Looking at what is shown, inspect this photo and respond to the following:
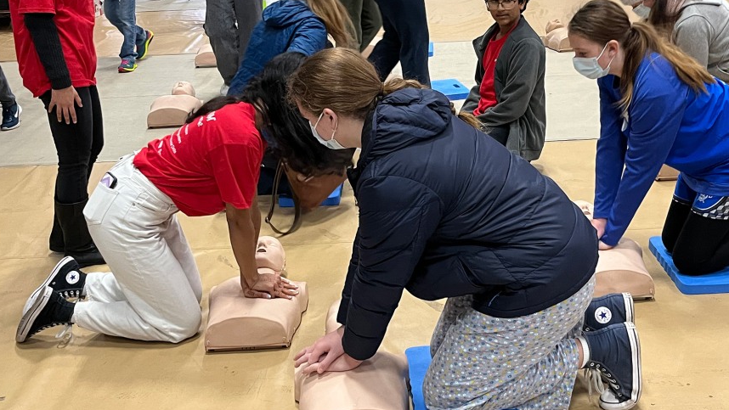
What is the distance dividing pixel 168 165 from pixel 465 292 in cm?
102

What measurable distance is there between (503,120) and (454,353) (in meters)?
1.57

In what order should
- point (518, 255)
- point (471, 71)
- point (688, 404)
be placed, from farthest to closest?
1. point (471, 71)
2. point (688, 404)
3. point (518, 255)

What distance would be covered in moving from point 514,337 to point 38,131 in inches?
143

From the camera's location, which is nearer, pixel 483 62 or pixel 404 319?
pixel 404 319

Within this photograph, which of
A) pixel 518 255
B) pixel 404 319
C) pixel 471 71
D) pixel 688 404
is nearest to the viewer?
pixel 518 255

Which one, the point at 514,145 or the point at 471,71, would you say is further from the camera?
the point at 471,71

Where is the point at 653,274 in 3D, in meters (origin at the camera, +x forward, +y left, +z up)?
(2.67, -1.06, -0.25)

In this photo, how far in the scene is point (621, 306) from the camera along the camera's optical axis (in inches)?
82.9

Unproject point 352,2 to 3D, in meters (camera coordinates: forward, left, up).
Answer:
(4.41, 0.07, 1.21)

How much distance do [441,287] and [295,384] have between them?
60 cm

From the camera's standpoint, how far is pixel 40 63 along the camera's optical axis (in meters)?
2.63

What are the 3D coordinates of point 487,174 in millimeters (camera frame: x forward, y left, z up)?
(1681, -281, 70)

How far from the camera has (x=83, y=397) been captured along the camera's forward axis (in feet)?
7.31

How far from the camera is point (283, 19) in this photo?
3189 millimetres

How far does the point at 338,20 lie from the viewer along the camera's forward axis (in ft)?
10.6

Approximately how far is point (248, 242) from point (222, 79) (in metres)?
3.45

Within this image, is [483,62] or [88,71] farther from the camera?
[483,62]

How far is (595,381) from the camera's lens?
6.71ft

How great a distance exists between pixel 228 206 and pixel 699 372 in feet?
4.84

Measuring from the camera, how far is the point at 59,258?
3033mm

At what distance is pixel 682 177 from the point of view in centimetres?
263

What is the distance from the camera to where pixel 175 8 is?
7.96 metres
